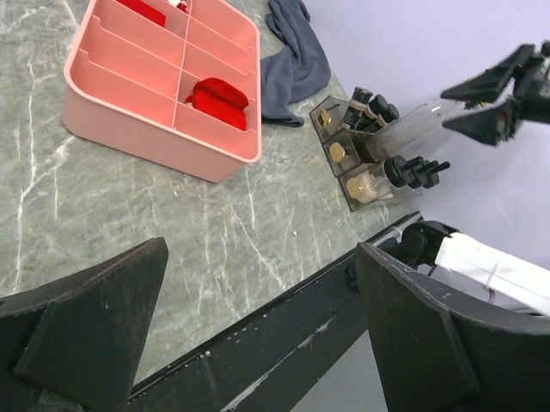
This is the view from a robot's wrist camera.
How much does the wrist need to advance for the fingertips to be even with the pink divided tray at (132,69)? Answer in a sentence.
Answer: Projected onto the approach axis, the distance from the fingertips to the pink divided tray at (132,69) comes to 33.9 cm.
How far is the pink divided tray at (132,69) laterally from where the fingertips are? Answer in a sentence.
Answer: The arm's lateral step to align the jaws with the pink divided tray at (132,69) is 18.5 cm left.
